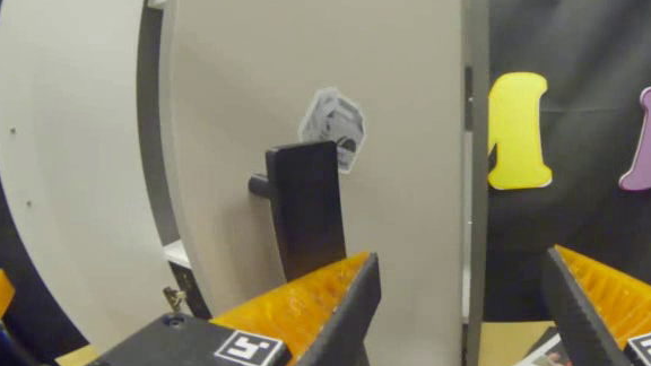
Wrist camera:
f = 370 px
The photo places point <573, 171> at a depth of 70.2 cm.
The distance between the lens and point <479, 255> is 32.6 cm.
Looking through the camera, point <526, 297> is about 85.6 cm away.
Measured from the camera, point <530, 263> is 82.1 cm away.
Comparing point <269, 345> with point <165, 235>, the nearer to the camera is point <269, 345>.
